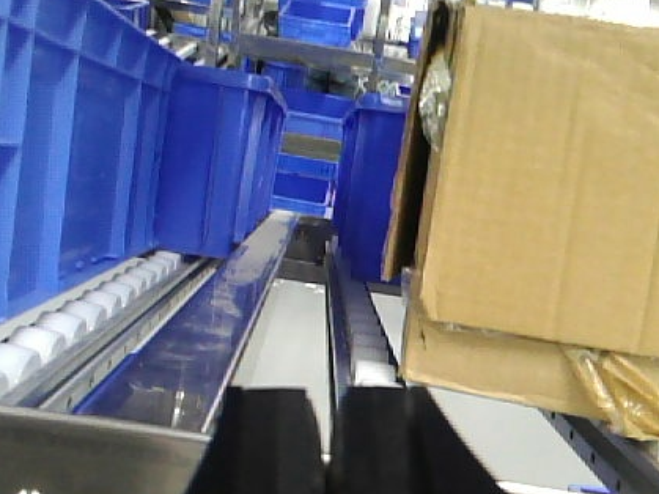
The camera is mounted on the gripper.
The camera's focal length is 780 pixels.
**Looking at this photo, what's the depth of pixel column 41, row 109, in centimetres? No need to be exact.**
36

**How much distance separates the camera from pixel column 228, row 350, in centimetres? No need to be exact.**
37

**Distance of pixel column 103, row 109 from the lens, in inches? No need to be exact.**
19

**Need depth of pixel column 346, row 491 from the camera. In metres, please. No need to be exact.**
0.09

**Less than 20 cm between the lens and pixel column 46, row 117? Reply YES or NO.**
NO

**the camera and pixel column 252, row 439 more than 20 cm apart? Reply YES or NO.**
NO

